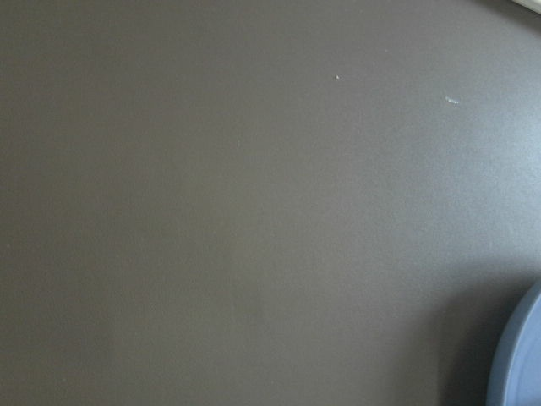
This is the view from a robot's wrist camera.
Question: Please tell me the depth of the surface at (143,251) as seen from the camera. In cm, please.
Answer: approx. 19.3 cm

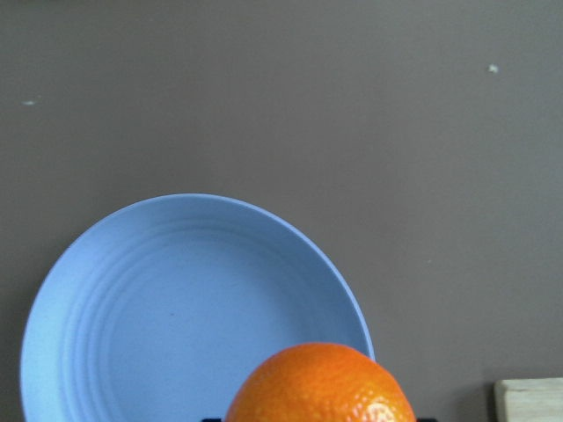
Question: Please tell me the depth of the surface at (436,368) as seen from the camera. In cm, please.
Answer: approx. 26.3 cm

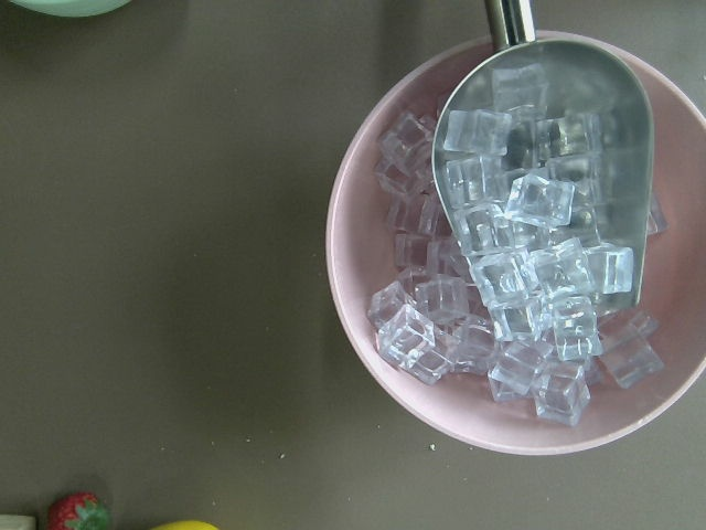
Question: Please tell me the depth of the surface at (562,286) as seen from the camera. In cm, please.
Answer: approx. 25.0 cm

